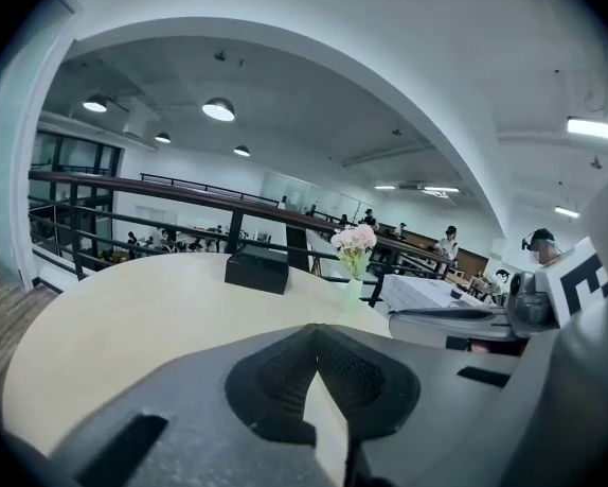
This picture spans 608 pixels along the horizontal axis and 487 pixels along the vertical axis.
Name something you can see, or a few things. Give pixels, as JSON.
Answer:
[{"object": "black glasses case", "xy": [257, 267]}]

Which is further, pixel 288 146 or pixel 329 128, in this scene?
pixel 288 146

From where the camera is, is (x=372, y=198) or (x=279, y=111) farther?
(x=372, y=198)

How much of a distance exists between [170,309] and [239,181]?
5374 mm

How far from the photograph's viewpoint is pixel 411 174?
13.216 feet

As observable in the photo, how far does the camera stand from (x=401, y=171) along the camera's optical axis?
13.488 feet

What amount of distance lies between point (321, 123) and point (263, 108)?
1.431m

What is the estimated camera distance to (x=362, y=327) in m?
0.435

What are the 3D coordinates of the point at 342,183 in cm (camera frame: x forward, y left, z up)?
(565.9, -142.8, 227.1)

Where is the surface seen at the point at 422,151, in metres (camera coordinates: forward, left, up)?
(2.799, -2.649, 2.120)

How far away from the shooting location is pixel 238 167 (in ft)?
15.223

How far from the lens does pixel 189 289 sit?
1.263 feet

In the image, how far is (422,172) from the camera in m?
3.613

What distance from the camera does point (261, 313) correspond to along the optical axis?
15.57 inches

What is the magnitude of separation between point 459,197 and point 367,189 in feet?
10.607

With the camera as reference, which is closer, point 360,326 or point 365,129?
point 360,326

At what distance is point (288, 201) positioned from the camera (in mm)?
5631

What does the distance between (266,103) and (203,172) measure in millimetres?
2882
